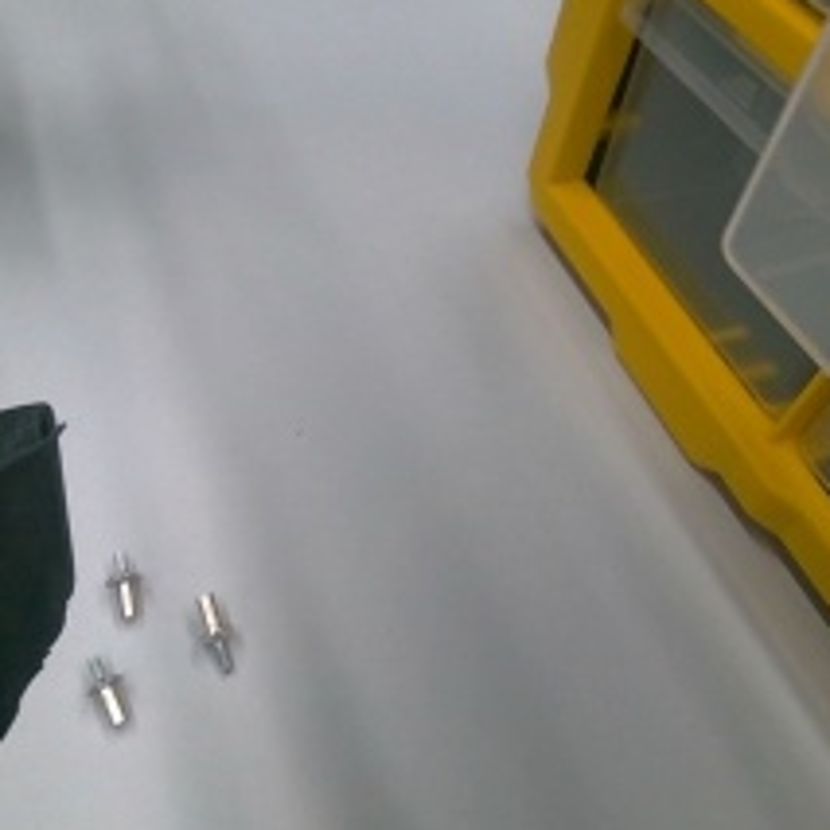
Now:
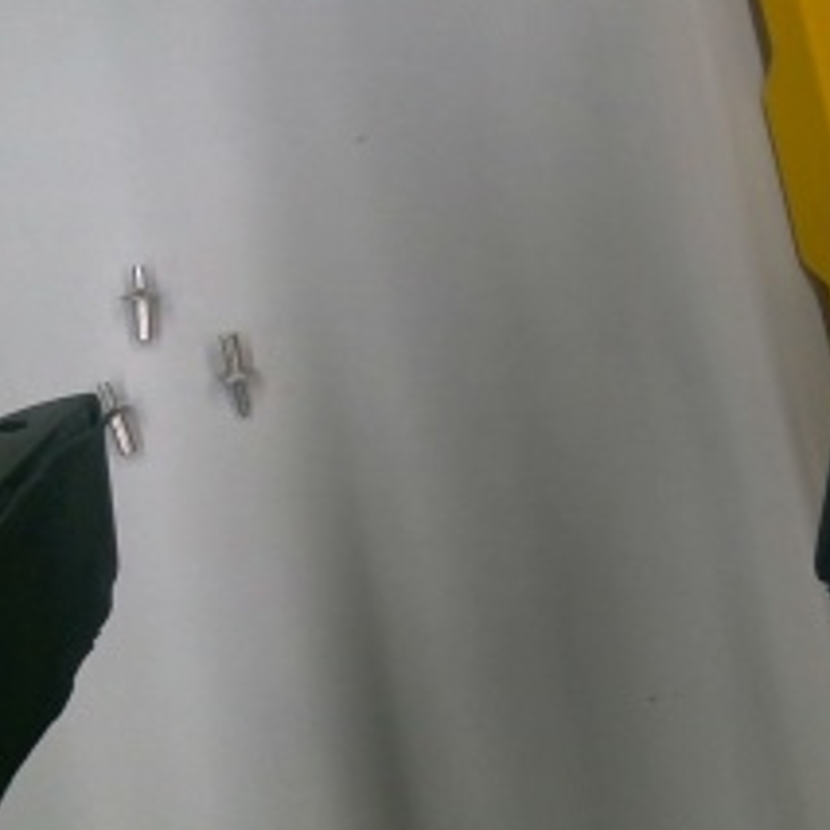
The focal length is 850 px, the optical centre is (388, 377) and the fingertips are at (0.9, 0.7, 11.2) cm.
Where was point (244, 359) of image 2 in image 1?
[221, 615]
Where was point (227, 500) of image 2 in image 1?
[220, 759]
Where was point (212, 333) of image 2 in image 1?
[189, 601]
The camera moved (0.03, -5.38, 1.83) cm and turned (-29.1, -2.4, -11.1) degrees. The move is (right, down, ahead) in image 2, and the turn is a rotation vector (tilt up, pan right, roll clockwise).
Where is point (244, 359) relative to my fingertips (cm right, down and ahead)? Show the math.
Match in image 1: (221, 615)
Lens distortion: small
With the camera's turn undone = (221, 615) rotated by (29.1, 2.4, 11.1) degrees = (259, 143)
Disparity in y = 143 - 359 = -216 px
Pixels from centre = 143 - 377 = -234 px
Depth = (focal length * move down - pixels from centre * move ahead) / disparity = (850 * (-5.38) - (-234) * 1.83) / (-216) = (-4573 - (-428.22)) / (-216) = -4144.78 / (-216) = 19.2 cm
Right of the camera = (x - centre x) * depth / focal length = (244 - 388) * 19.2 / 850 = -3.3 cm
Down from the camera = (y - centre y) * depth / focal length = (359 - 377) * 19.2 / 850 = -0.4 cm
Offset = (right, down, depth) - fingertips = (-3.3, -0.4, 19.2) - (0.9, 0.7, 11.2) = (-4.2, -1.1, 8.0) cm
Would closing now pinch that exact spot? no
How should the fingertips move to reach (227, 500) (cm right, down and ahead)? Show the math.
Match in image 1: (220, 759)
Lens distortion: small
With the camera's turn undone = (220, 759) rotated by (29.1, 2.4, 11.1) degrees = (244, 273)
Disparity in y = 273 - 500 = -227 px
Pixels from centre = 273 - 377 = -104 px
Depth = (focal length * move down - pixels from centre * move ahead) / disparity = (850 * (-5.38) - (-104) * 1.83) / (-227) = (-4573 - (-190.32)) / (-227) = -4382.68 / (-227) = 19.3 cm
Right of the camera = (x - centre x) * depth / focal length = (227 - 388) * 19.3 / 850 = -3.7 cm
Down from the camera = (y - centre y) * depth / focal length = (500 - 377) * 19.3 / 850 = 2.8 cm
Offset = (right, down, depth) - fingertips = (-3.7, 2.8, 19.3) - (0.9, 0.7, 11.2) = (-4.6, 2.1, 8.1) cm
Would closing now pinch that exact spot? no
